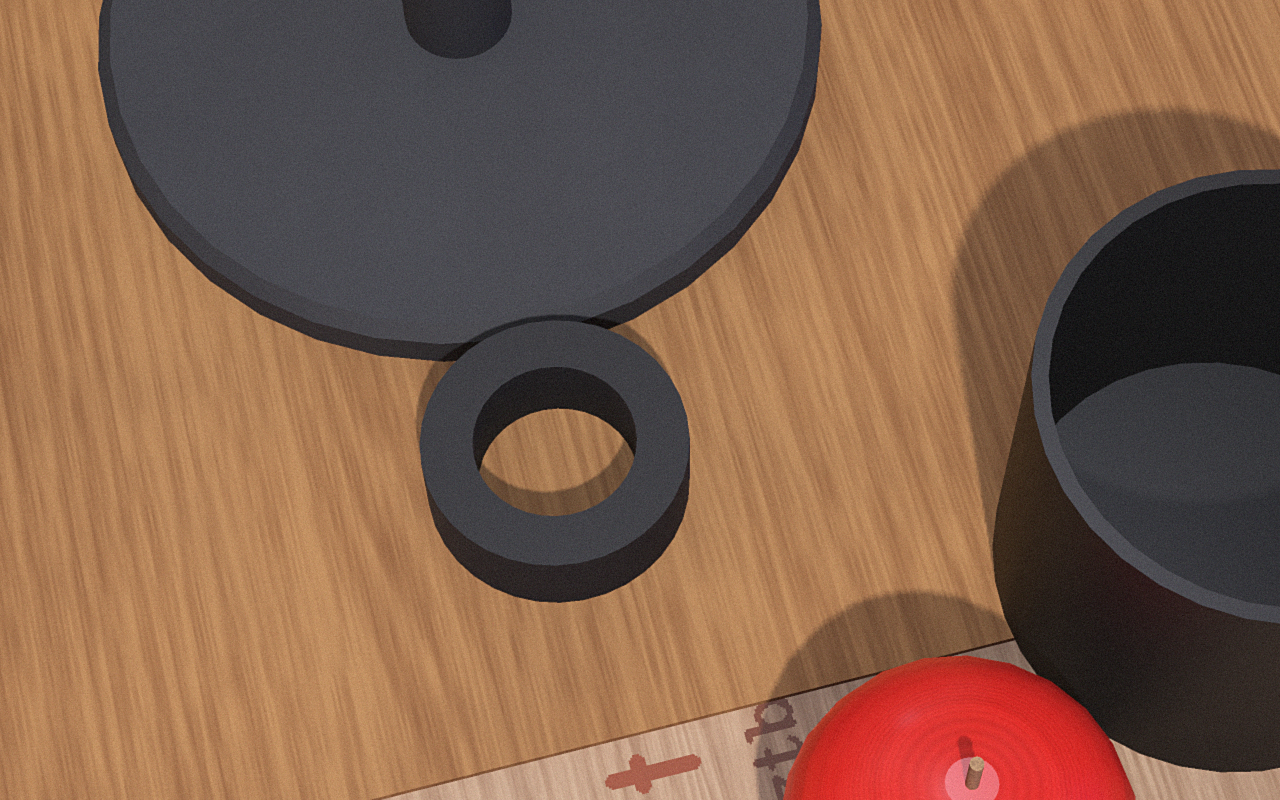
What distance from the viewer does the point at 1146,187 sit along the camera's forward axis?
0.63m

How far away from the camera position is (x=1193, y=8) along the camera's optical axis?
0.65 metres

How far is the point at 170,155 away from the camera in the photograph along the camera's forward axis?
0.62 metres

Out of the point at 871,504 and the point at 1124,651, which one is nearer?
the point at 1124,651

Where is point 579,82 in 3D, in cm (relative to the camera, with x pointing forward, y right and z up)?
(62.8, -1.3, 6.6)

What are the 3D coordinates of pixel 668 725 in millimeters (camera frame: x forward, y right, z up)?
(581, 5, -63)

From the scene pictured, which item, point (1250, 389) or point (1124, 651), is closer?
point (1124, 651)

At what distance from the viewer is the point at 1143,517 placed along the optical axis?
0.59 meters

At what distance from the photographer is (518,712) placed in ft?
1.91

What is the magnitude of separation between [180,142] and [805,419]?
14.1 cm

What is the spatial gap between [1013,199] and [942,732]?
0.15 m

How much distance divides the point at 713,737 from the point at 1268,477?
12.2 cm

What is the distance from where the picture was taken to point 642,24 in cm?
63.4

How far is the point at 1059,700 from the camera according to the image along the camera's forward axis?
0.53 metres

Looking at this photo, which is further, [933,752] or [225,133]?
[225,133]

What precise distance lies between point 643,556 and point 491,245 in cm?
7.3

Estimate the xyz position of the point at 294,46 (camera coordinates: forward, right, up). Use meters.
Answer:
(0.633, -0.072, 0.074)

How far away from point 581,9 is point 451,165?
4.6cm

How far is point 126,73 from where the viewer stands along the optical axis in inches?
24.81

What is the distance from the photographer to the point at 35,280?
2.051 feet

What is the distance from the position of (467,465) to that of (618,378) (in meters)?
0.04
